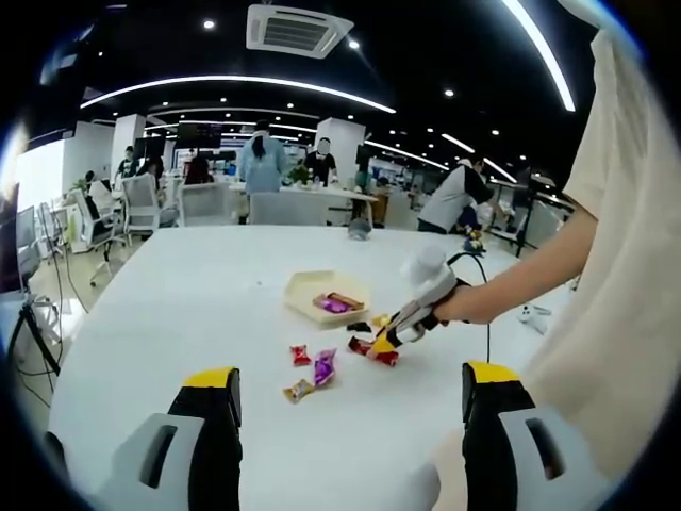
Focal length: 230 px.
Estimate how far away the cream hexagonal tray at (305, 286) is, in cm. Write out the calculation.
Real span ≈ 20.4 cm
Edges: (285, 297), (369, 297)
Apparent span = 369 - 285 = 84 px
Depth = focal length × real span / apparent span = 230 × 20.4 / 84 = 55.9 cm
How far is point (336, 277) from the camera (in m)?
0.63
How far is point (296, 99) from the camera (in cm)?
439.7
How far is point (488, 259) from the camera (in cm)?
122.0
